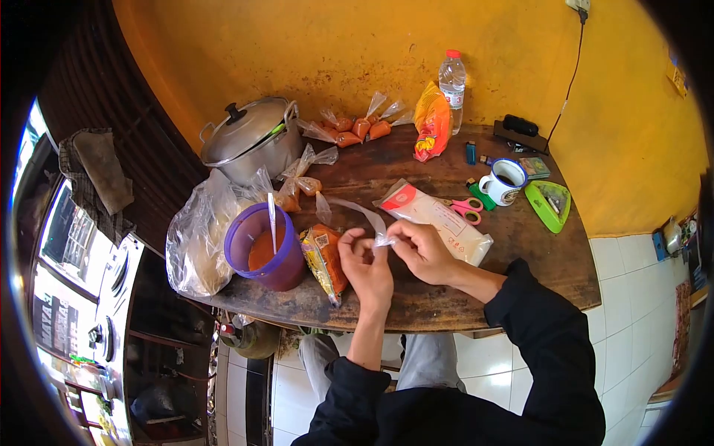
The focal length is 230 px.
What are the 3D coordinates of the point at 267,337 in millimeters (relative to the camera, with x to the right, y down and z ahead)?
(-461, 529, 922)

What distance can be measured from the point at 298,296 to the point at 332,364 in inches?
5.25

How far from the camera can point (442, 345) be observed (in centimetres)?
48.2

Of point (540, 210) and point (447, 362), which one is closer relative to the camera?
point (540, 210)

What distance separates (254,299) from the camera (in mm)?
383

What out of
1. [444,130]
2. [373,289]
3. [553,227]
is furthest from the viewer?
[444,130]

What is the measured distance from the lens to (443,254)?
0.965 feet

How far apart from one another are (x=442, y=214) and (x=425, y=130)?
237 millimetres

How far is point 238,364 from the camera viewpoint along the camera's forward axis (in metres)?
0.99

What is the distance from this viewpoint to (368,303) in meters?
0.29

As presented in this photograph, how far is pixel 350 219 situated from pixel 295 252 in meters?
0.13

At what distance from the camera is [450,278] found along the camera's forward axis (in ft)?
0.96

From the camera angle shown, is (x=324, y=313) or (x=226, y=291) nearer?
(x=324, y=313)

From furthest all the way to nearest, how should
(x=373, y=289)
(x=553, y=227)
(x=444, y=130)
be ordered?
1. (x=444, y=130)
2. (x=553, y=227)
3. (x=373, y=289)

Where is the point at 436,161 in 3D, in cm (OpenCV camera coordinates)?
(16.0, -14.4, 48.6)

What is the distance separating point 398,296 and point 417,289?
0.03 meters

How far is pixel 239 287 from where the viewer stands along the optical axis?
0.40 meters

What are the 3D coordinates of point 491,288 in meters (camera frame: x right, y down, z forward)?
(0.178, 0.089, 0.281)

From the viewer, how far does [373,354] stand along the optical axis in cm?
29.4

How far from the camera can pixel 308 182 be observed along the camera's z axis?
0.46m

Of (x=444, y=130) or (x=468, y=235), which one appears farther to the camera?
(x=444, y=130)

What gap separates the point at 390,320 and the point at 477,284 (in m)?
0.14

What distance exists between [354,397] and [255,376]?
1671 mm
